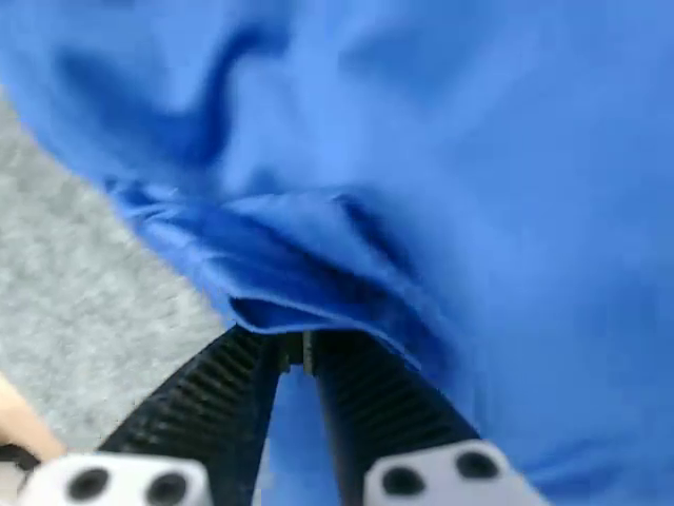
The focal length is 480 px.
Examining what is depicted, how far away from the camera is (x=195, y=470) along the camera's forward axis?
7.4cm

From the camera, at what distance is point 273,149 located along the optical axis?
5.01 inches

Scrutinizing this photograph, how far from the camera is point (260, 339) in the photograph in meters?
0.12

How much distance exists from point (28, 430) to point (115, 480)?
0.591ft

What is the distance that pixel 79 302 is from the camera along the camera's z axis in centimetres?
16.7

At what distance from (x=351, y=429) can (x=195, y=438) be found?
0.092 ft

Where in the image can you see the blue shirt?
(474,159)

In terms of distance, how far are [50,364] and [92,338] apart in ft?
0.09

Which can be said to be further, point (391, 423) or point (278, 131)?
point (278, 131)

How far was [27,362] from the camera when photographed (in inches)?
7.35

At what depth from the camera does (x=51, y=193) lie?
0.15 m

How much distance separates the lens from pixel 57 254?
15.7 centimetres

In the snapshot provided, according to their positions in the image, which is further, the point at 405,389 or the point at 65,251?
the point at 65,251

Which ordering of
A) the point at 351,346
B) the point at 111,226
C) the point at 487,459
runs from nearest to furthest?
the point at 487,459
the point at 351,346
the point at 111,226

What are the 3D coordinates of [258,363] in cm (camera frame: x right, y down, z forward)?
(-1.6, 2.6, 10.8)

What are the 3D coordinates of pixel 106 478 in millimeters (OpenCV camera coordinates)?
(-34, 35, 73)

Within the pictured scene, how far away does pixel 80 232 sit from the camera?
152 mm

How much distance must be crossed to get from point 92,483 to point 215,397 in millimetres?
27
